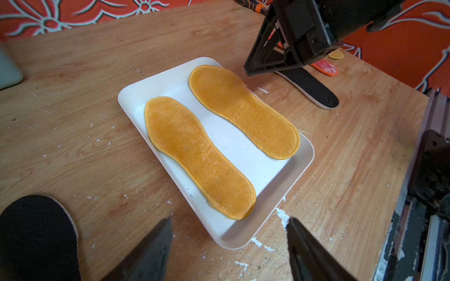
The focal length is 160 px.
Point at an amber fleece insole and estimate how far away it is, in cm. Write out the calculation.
Pixel: (219, 89)
Edge pixels: (193, 70), (297, 149)
Apparent size = √((297 - 193)² + (149 - 70)²) = 131 px
True size ≈ 23.1 cm
Depth = focal length × true size / apparent size = 160 × 23.1 / 131 = 28.2 cm
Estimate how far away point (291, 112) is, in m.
0.328
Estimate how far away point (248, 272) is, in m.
0.181
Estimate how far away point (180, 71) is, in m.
0.297
